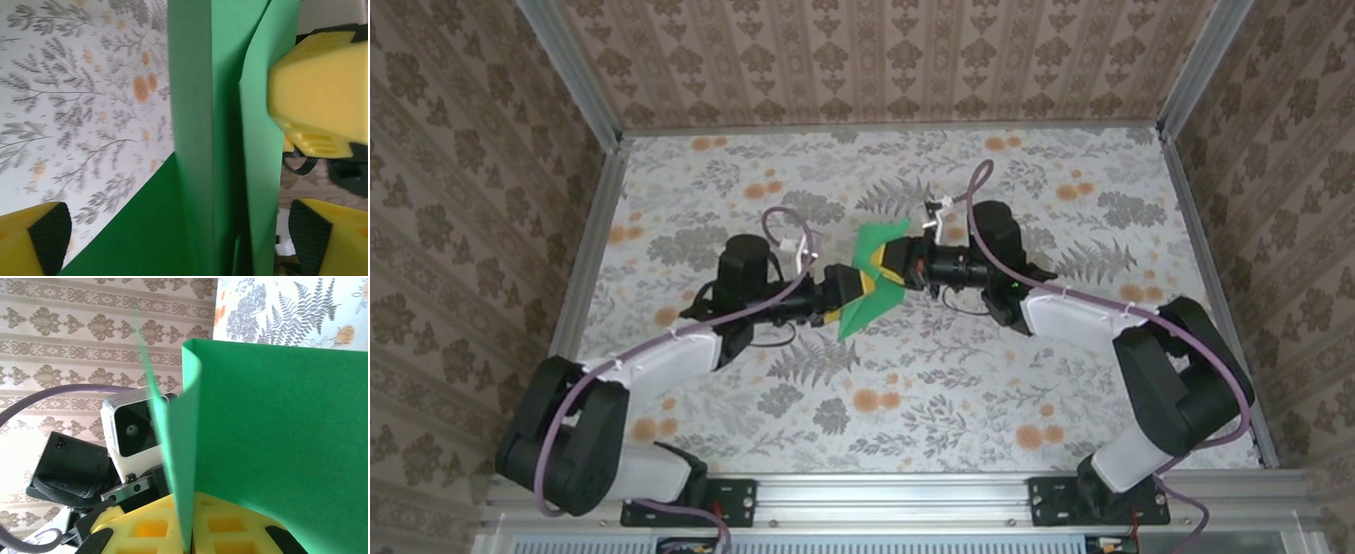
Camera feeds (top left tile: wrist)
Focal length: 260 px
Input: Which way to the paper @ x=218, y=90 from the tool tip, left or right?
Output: Right
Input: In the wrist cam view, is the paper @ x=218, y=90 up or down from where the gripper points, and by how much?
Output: 4.5cm up
